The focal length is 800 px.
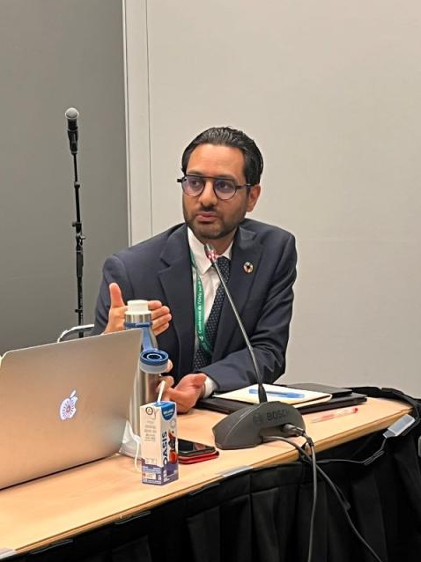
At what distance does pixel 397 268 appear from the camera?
3.29 meters

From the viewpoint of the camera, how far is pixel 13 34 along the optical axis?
3.43 meters

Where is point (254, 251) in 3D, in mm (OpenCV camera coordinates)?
(130, -86, 2338)

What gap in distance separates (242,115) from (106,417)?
7.91 ft

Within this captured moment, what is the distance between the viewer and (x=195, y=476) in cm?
139

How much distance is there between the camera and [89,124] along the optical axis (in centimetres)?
375

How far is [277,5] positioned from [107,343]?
99.1 inches

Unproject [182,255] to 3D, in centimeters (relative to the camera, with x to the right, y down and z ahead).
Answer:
(-8, -7, 223)

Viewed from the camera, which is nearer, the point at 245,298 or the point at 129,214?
the point at 245,298

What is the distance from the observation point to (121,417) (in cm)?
149

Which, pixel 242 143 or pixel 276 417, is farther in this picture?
pixel 242 143

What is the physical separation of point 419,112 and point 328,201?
52 cm

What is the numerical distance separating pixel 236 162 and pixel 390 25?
53.4 inches

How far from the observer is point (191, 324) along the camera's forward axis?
2.19m

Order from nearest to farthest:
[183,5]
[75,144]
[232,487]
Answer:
[232,487] → [75,144] → [183,5]

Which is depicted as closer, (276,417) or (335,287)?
(276,417)

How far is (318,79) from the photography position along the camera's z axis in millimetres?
3400

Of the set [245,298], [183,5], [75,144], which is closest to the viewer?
[245,298]

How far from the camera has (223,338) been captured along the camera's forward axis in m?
2.19

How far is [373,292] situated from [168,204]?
44.1 inches

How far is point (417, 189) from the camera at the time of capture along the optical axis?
323 centimetres

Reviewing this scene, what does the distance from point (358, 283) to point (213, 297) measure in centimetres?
131

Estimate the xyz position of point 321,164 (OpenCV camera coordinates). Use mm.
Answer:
(474, -496, 3414)
